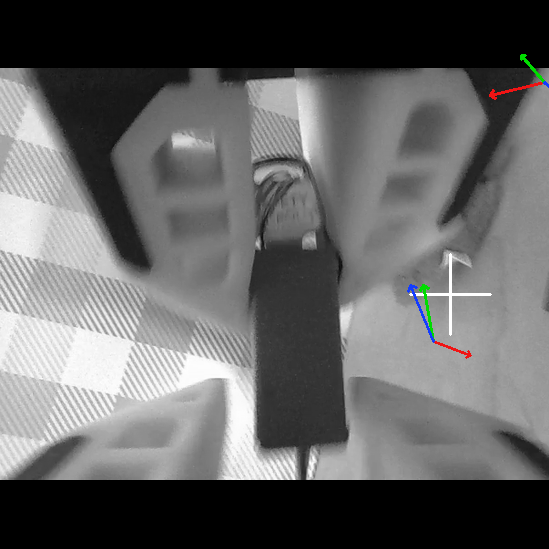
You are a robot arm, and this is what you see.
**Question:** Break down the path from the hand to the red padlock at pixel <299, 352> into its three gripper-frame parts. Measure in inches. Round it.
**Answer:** right: 0 inches, up: 1 inch and back: 0 inches

